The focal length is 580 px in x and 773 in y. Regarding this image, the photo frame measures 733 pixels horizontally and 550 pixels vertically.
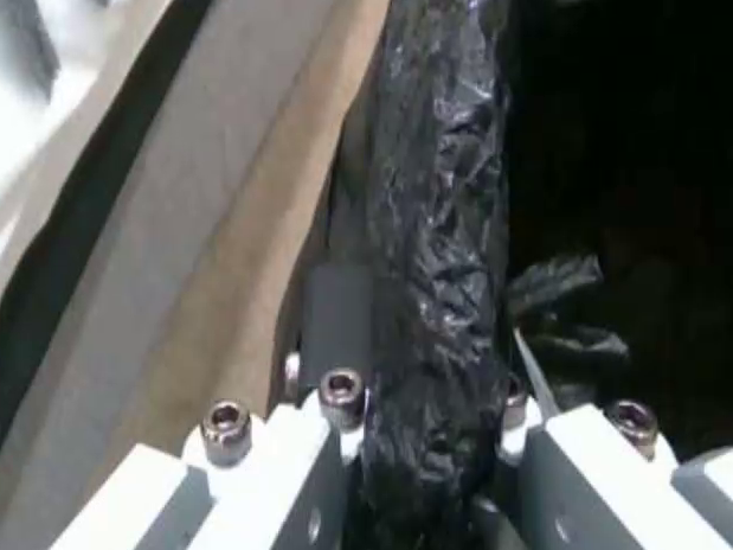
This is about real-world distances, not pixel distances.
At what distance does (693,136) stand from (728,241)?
3.6 cm

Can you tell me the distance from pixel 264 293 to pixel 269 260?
0.104 ft

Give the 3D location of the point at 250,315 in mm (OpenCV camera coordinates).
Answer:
(-123, 32, 611)

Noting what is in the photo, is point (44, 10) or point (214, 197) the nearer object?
point (44, 10)

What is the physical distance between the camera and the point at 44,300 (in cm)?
37.4

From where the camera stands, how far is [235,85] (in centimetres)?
60.2

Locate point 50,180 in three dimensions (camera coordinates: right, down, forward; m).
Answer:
(-0.185, -0.041, 0.329)

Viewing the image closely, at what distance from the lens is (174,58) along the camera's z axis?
0.48 metres

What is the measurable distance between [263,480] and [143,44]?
0.37 m

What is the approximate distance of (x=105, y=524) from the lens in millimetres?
76

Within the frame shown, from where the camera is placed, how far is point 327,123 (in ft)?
2.31

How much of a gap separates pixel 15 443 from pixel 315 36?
1.654ft

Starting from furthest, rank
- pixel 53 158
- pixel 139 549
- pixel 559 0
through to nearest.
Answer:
pixel 53 158, pixel 559 0, pixel 139 549

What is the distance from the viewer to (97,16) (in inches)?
12.27

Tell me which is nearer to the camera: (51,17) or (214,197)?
(51,17)

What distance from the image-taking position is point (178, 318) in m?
0.62

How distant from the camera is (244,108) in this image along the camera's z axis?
63.5 centimetres

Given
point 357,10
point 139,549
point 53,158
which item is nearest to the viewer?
point 139,549

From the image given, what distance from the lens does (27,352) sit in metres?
0.37

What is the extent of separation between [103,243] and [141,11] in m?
0.18

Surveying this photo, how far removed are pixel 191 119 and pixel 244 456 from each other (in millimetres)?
496

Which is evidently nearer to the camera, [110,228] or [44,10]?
[44,10]

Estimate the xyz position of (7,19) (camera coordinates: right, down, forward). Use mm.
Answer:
(-172, -92, 265)
